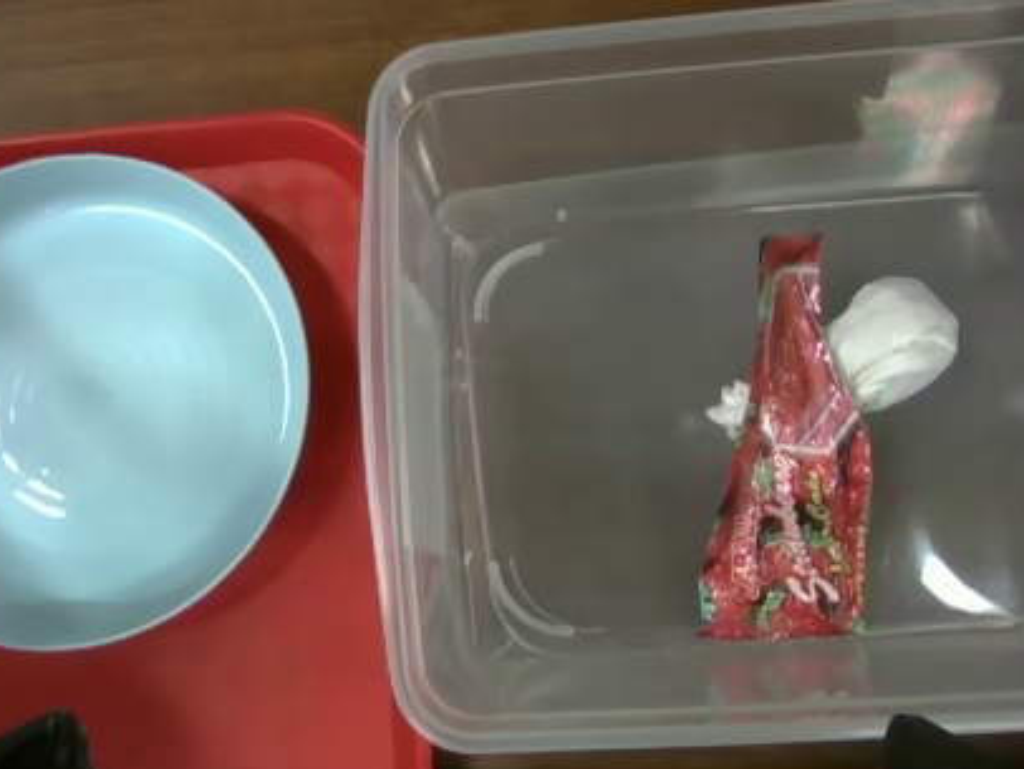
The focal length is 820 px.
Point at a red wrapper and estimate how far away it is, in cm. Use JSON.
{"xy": [793, 480], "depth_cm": 26.5}
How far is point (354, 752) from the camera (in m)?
0.292
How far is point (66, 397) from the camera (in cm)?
31.6
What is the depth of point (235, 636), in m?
0.301
